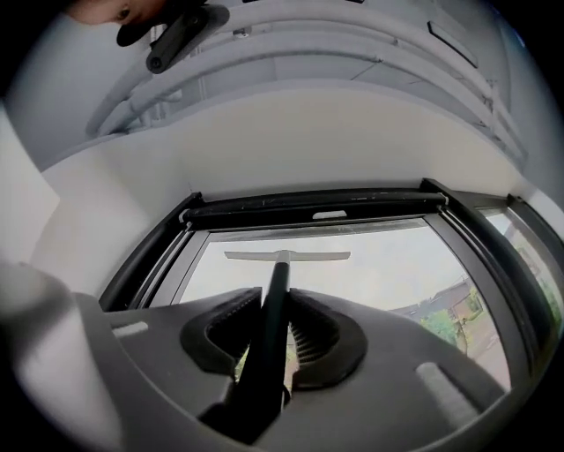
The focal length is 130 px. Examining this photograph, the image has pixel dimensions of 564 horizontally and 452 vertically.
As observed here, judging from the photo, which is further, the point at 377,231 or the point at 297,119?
the point at 377,231

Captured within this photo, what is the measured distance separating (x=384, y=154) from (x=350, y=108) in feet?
0.57

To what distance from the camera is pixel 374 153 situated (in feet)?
1.06

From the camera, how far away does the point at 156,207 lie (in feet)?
0.95

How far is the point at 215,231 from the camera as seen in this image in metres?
0.42

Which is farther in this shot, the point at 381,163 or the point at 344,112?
the point at 381,163

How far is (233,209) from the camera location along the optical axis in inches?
12.47

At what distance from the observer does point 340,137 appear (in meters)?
0.31

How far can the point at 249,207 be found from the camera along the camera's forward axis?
313 millimetres

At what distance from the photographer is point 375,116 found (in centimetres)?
25.9

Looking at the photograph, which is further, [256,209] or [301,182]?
[301,182]

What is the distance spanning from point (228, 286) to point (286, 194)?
1.026 feet

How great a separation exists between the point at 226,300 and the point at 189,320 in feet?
0.10

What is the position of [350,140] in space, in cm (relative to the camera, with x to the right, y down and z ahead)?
(19.6, -23.2, 31.3)

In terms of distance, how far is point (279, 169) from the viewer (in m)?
0.38

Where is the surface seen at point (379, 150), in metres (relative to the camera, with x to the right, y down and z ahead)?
(0.297, -0.220, 0.317)

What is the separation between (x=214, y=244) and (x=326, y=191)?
395 mm

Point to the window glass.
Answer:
(397, 274)
